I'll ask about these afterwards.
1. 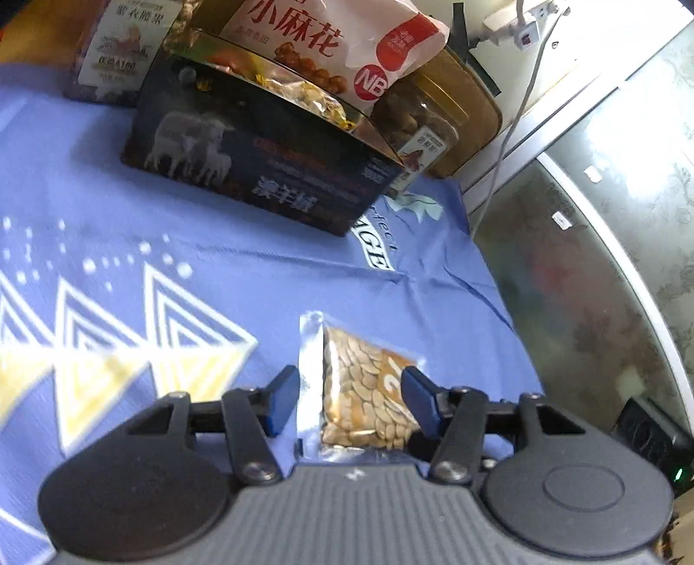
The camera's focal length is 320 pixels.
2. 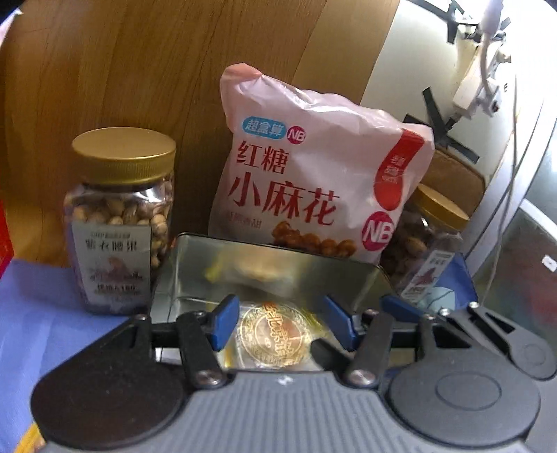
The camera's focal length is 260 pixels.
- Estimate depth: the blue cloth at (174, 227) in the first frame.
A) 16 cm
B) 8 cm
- A) 16 cm
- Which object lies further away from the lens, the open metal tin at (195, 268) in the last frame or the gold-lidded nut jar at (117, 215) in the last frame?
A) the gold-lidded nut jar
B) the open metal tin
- B) the open metal tin
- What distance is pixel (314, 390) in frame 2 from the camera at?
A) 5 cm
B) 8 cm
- A) 5 cm
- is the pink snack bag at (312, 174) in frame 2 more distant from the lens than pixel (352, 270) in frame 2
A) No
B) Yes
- A) No
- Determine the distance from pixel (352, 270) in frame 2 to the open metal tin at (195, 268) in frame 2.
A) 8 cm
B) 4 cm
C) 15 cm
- C) 15 cm
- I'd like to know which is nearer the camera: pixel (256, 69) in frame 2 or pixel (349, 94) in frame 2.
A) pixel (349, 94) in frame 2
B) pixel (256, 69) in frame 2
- B) pixel (256, 69) in frame 2
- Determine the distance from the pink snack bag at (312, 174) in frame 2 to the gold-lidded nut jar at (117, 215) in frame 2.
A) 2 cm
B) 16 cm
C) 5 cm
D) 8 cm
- B) 16 cm
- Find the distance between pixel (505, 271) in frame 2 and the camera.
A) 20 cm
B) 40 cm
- B) 40 cm
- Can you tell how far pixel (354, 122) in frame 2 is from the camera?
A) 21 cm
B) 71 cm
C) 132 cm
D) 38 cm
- A) 21 cm
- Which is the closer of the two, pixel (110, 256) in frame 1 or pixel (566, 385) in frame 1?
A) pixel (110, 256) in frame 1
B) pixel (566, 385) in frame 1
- A) pixel (110, 256) in frame 1
